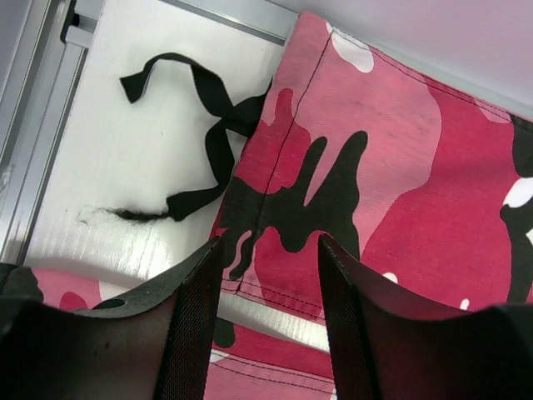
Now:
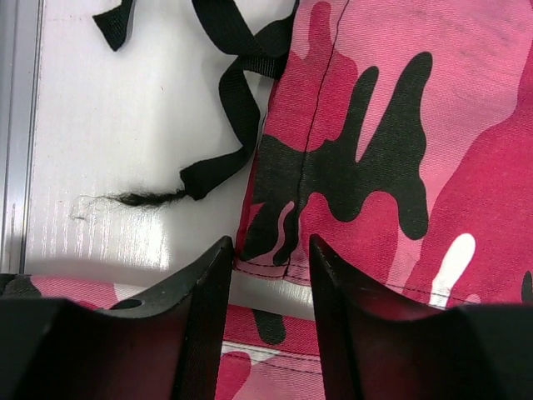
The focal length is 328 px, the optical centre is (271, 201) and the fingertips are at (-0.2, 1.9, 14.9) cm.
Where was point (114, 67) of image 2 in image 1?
[128, 115]
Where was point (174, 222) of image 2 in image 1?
[155, 238]
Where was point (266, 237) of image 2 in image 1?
[225, 256]
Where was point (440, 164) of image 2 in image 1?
[369, 215]
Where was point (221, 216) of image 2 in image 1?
[192, 237]
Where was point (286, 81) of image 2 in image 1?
[255, 140]
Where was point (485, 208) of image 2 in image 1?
[405, 254]
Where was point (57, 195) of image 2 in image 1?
[65, 205]
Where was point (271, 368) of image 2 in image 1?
[219, 369]
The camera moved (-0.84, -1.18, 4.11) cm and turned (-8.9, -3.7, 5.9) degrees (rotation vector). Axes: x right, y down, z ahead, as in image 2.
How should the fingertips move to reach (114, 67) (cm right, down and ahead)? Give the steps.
In image 1: (128, 115)
Lens distortion: small
Corrected for the turn = (128, 115) rotated by (8.9, 3.7, -5.9) degrees = (135, 76)
Disparity in x = 135 - 114 = 21 px
Pixels from centre = 135 - 271 = -136 px
Depth = (focal length * move right - pixels from centre * move ahead) / disparity = (328 * (-0.84) - (-136) * 4.11) / 21 = (-275.52 - (-558.96)) / 21 = 283.44 / 21 = 13.5 cm
Right of the camera = (x - centre x) * depth / focal length = (114 - 271) * 13.5 / 328 = -6.5 cm
Down from the camera = (y - centre y) * depth / focal length = (67 - 201) * 13.5 / 328 = -5.5 cm
From the fingertips = (right, down, depth) - fingertips = (-6.5, -5.5, 13.5) - (-0.2, 1.9, 14.9) = (-6.3, -7.4, -1.4) cm
If I closed now, would that point be between the fingertips? no
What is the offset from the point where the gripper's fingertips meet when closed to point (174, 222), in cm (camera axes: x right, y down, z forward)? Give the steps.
In image 1: (155, 238)
Lens distortion: small
Corrected for the turn = (155, 238) rotated by (8.9, 3.7, -5.9) degrees = (181, 197)
Disparity in y = 197 - 222 = -25 px
Pixels from centre = 197 - 201 = -4 px
Depth = (focal length * move down - pixels from centre * move ahead) / disparity = (328 * (-1.18) - (-4) * 4.11) / (-25) = (-387.04 - (-16.44)) / (-25) = -370.6 / (-25) = 14.8 cm
Right of the camera = (x - centre x) * depth / focal length = (174 - 271) * 14.8 / 328 = -4.4 cm
Down from the camera = (y - centre y) * depth / focal length = (222 - 201) * 14.8 / 328 = 0.9 cm
From the fingertips = (right, down, depth) - fingertips = (-4.4, 0.9, 14.8) - (-0.2, 1.9, 14.9) = (-4.2, -1.0, -0.1) cm
If I closed now, would that point be between the fingertips? maybe
